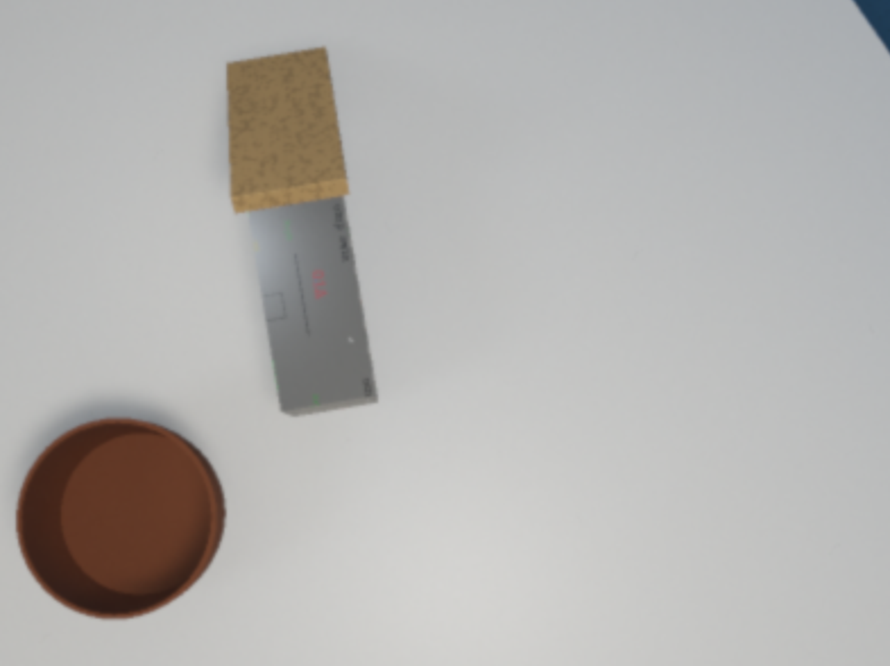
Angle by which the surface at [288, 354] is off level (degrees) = 0 degrees
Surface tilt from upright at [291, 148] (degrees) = 54 degrees
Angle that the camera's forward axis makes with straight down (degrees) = 8 degrees
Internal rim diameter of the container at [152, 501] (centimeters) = 8.0 centimetres
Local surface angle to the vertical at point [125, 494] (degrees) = 90 degrees
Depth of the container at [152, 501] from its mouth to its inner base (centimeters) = 3.7 centimetres
